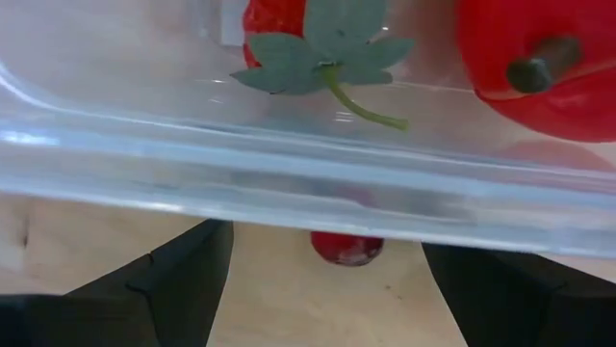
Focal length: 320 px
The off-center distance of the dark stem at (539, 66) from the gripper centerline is 3.3cm to the right.
